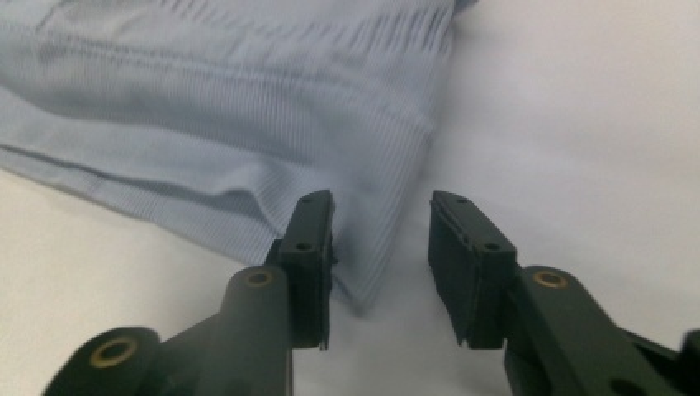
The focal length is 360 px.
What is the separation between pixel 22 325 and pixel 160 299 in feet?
0.150

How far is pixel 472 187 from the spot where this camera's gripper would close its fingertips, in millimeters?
36

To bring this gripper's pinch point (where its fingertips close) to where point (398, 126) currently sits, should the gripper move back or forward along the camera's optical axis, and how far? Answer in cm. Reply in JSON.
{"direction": "back", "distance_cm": 2.2}

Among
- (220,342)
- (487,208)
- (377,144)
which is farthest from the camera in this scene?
(487,208)

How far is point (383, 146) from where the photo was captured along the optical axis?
0.090 m

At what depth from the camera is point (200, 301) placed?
11.3 centimetres

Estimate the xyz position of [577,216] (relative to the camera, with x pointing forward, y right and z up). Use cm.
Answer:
(11.3, 7.2, -0.6)

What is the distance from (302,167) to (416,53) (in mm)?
44

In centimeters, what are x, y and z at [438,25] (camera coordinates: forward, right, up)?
(9.5, 2.4, 4.6)

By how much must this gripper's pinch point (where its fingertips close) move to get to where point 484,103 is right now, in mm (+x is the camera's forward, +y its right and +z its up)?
(26, 43, 43)

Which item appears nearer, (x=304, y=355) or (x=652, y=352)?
(x=652, y=352)

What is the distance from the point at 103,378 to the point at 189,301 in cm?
6.5

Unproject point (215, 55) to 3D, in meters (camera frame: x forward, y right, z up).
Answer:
(0.105, -0.039, 0.042)

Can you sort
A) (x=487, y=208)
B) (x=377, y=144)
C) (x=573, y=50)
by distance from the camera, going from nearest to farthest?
(x=377, y=144) → (x=487, y=208) → (x=573, y=50)

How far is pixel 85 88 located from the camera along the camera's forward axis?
0.414ft

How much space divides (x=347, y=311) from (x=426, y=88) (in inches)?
2.62

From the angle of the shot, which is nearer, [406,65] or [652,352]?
[652,352]

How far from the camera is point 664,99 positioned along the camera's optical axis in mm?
130

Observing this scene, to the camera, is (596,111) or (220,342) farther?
(596,111)

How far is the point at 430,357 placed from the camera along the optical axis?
0.323 ft

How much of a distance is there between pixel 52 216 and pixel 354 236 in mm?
121

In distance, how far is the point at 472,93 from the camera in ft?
0.464

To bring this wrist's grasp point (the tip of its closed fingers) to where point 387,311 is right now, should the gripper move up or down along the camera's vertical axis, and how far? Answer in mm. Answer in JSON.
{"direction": "down", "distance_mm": 27}

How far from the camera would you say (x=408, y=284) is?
10.8 centimetres

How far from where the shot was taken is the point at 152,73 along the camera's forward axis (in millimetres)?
113

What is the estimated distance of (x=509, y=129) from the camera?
0.431ft

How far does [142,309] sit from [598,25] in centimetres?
20.7
